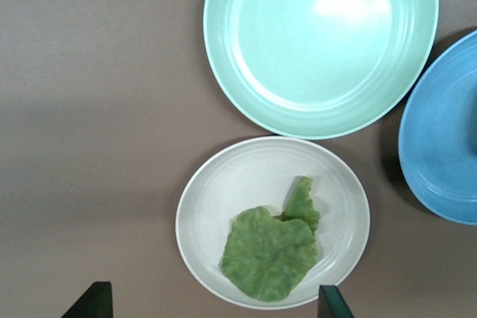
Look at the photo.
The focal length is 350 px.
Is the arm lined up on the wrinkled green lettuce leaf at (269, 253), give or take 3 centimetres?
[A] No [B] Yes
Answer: [A] No
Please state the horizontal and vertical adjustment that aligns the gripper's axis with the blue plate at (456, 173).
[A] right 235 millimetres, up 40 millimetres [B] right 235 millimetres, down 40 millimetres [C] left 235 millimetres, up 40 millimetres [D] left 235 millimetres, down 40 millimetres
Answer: [A] right 235 millimetres, up 40 millimetres
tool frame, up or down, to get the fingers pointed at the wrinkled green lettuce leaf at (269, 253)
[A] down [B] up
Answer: [A] down
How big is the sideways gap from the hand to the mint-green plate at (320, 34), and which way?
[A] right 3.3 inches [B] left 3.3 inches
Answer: [A] right 3.3 inches
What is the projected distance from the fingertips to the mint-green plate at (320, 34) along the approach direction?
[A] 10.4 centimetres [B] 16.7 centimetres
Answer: [B] 16.7 centimetres
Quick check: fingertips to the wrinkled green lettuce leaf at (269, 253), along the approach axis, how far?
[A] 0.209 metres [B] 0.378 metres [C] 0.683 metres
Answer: [A] 0.209 metres
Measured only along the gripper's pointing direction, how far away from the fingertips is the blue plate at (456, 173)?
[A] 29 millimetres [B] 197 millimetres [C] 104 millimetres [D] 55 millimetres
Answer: [B] 197 millimetres
